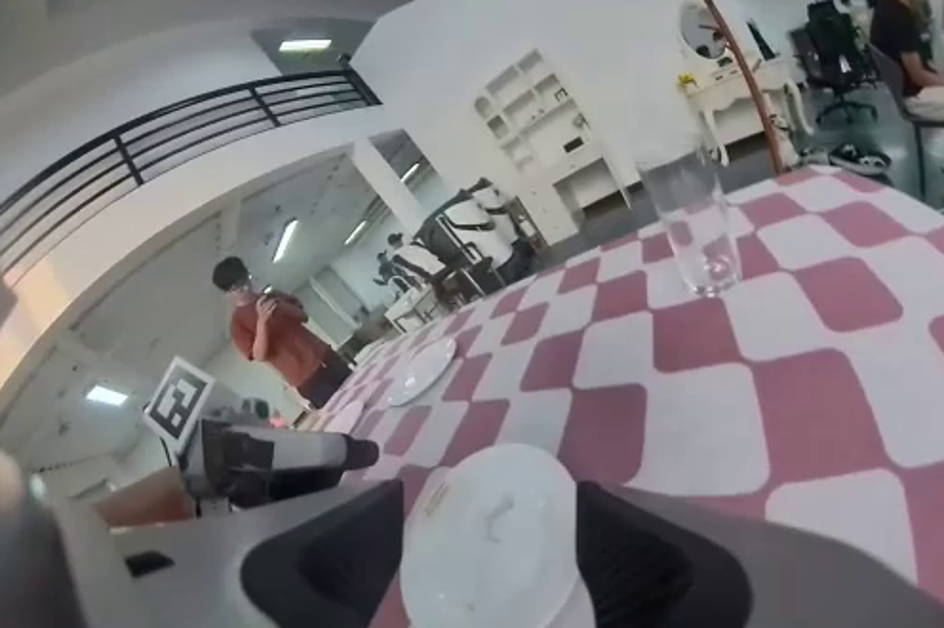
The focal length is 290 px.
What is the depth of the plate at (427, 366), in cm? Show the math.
Real span ≈ 16.1 cm
Edge pixels: (389, 404), (453, 339)
Span in the image = √((453 - 389)² + (404 - 339)²) = 91 px
Distance from the camera = focal length · real span / span in the image = 290 · 16.1 / 91 = 51.3 cm
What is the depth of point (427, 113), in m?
3.015
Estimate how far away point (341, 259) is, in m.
5.420
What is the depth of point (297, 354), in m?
1.558
